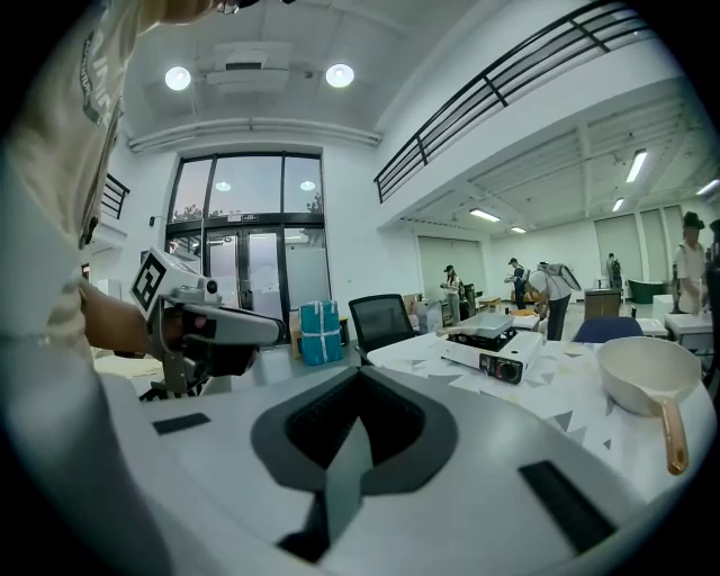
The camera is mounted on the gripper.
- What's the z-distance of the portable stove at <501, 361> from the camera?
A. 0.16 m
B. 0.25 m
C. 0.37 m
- C
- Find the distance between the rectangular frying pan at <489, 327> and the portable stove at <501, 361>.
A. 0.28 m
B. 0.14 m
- B
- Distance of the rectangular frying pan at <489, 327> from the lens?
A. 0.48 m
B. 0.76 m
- A
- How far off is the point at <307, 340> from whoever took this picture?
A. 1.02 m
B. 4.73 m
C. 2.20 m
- C
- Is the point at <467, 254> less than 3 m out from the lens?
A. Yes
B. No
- B
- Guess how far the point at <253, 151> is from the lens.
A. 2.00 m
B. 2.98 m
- B
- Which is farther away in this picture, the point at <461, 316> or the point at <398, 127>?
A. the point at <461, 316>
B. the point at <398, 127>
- A
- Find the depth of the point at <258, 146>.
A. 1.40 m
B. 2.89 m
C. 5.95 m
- B
